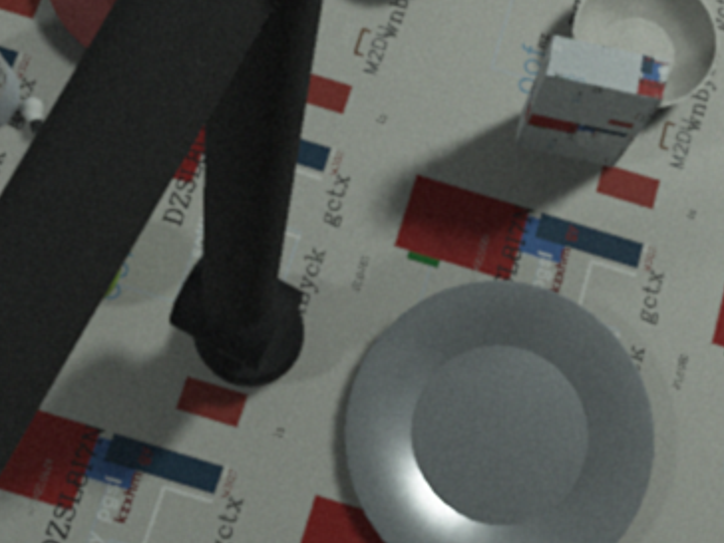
### Which sits further from the lens, pixel (641, 32) or the box located at (589, 100)?
pixel (641, 32)

### What's the depth of pixel (496, 492) in this frame?
approx. 98 centimetres

### how far is the plate located at (500, 438) from the box located at (589, 100) in real life
approx. 30 centimetres

### Tell me the distance from the viewpoint to the plate located at (500, 438).
approx. 99 centimetres

### Quick sanity check: pixel (563, 116) more than 40 centimetres out from the camera?
yes

### Looking at this photo, what's the depth of pixel (565, 372)?
approx. 100 centimetres

### Estimate how far from the lens pixel (444, 293) is.
approx. 101 centimetres

### camera to pixel (430, 378) distance pls
approx. 100 centimetres

